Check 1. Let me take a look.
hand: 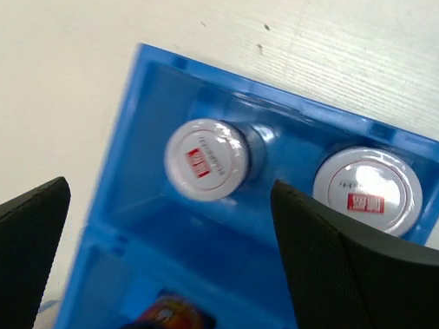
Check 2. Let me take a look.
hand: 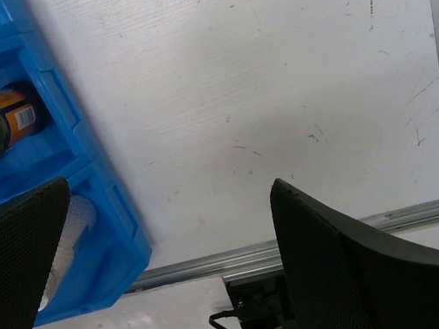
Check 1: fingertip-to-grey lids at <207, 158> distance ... 10 cm
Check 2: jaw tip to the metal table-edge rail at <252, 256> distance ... 36 cm
